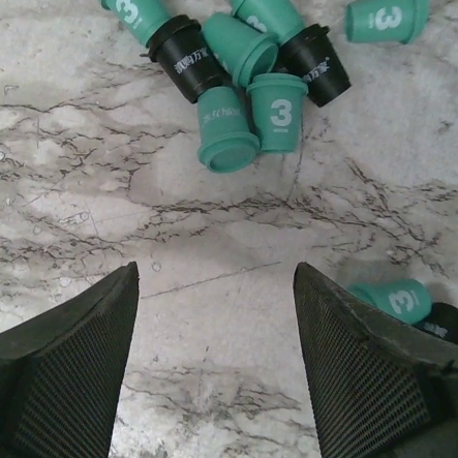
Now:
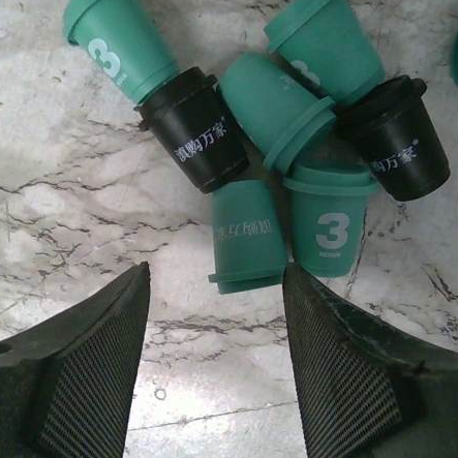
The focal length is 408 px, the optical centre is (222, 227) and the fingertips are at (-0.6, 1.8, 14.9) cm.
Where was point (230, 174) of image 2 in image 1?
[210, 82]
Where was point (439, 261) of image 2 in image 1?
[355, 155]
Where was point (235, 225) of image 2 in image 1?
[216, 111]
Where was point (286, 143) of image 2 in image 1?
[246, 58]
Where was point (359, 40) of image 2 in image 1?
[287, 4]
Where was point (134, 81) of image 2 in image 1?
[145, 25]
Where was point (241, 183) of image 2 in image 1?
[218, 88]
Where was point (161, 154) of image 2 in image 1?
[159, 84]
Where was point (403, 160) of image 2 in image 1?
[321, 71]
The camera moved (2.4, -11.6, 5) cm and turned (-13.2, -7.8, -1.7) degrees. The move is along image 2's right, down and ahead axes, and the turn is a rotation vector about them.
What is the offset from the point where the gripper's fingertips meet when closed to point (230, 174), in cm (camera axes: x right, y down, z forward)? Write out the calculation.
Match in image 1: (210, 82)
Lens distortion: small
Corrected for the turn = (210, 82) rotated by (13.2, 7.8, 1.7) degrees = (274, -37)
Shift in y = -37 − 174 = -211 px
Pixels from centre = -37 − 227 = -264 px
Depth = (focal length × move down − pixels from centre × move ahead) ÷ shift = (408 × (-11.6) − (-264) × 5) ÷ (-211) = (-4732.8 − (-1320)) ÷ (-211) = -3412.8 ÷ (-211) = 16.2 cm
Right of the camera = (x − centre x) × depth ÷ focal length = (230 − 222) × 16.2 ÷ 408 = 0.3 cm
Down from the camera = (y − centre y) × depth ÷ focal length = (174 − 227) × 16.2 ÷ 408 = -2.1 cm
Offset = (right, down, depth) − fingertips = (0.3, -2.1, 16.2) − (-0.6, 1.8, 14.9) = (0.9, -3.9, 1.3) cm
Would closing now pinch that exact spot? no
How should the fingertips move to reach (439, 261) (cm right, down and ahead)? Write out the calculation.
Match in image 1: (355, 155)
Lens distortion: small
Corrected for the turn = (355, 155) rotated by (13.2, 7.8, 1.7) degrees = (436, 50)
Shift in y = 50 − 261 = -211 px
Pixels from centre = 50 − 227 = -177 px
Depth = (focal length × move down − pixels from centre × move ahead) ÷ shift = (408 × (-11.6) − (-177) × 5) ÷ (-211) = (-4732.8 − (-885)) ÷ (-211) = -3847.8 ÷ (-211) = 18.2 cm
Right of the camera = (x − centre x) × depth ÷ focal length = (439 − 222) × 18.2 ÷ 408 = 9.7 cm
Down from the camera = (y − centre y) × depth ÷ focal length = (261 − 227) × 18.2 ÷ 408 = 1.5 cm
Offset = (right, down, depth) − fingertips = (9.7, 1.5, 18.2) − (-0.6, 1.8, 14.9) = (10.3, -0.3, 3.3) cm
Would closing now pinch that exact spot? no
